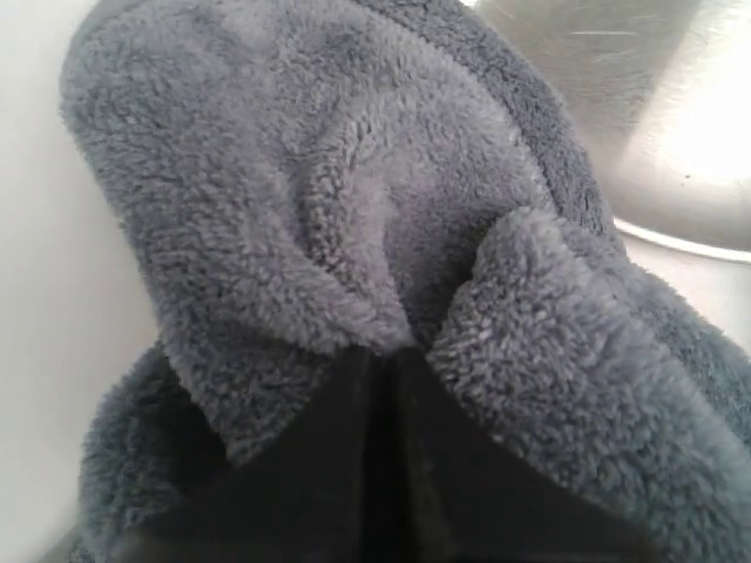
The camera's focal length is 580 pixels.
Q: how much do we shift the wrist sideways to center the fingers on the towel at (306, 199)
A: 1.6 centimeters to the left
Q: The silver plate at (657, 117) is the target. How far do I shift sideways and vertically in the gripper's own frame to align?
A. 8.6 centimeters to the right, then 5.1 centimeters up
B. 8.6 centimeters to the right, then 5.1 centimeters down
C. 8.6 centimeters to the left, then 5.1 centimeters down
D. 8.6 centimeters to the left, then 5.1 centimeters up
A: A
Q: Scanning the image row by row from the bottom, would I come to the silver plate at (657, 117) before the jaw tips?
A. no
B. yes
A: A
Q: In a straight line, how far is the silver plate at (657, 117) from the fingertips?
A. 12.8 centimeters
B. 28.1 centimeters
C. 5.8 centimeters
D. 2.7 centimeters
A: A
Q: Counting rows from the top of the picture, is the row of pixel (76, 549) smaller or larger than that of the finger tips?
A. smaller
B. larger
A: B
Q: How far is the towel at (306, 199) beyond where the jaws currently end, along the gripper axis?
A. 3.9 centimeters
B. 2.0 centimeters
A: B
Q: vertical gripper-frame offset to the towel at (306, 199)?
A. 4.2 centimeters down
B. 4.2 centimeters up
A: B
